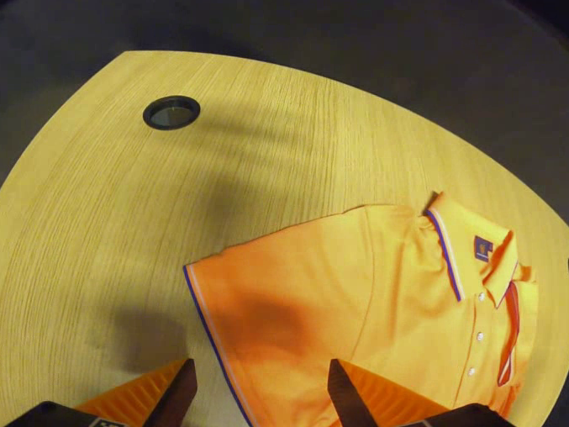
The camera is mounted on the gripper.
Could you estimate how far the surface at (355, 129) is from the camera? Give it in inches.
Relative to the camera, the surface at (355, 129) sits at a depth of 11.8 in.

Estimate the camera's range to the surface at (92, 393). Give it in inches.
The distance from the camera to the surface at (92, 393) is 4.4 in.

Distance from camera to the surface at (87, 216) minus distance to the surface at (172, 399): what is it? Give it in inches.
Compared with the surface at (172, 399), the surface at (87, 216) is farther from the lens by 3.5 in.

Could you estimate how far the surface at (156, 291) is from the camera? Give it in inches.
From the lens, the surface at (156, 291) is about 6.5 in away.

